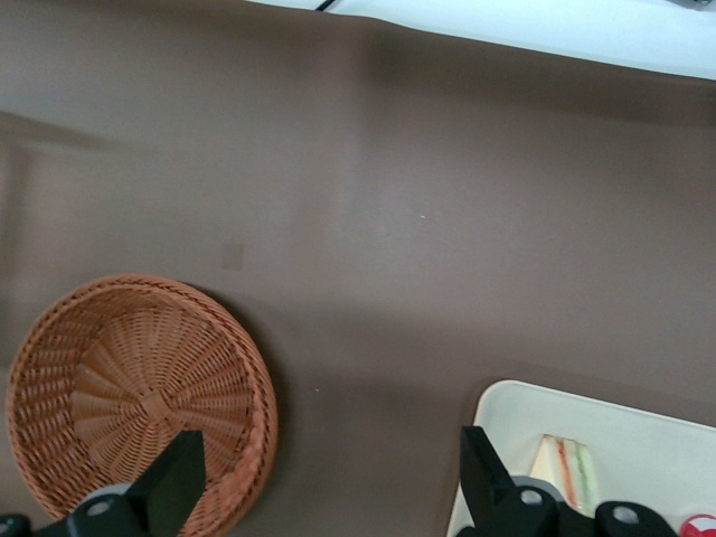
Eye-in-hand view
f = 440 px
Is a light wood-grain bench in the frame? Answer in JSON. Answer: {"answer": false}
How much distance separates the camera from the spot at pixel column 313, row 280 (centimetres)? Round it. Answer in JSON. Answer: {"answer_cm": 48}
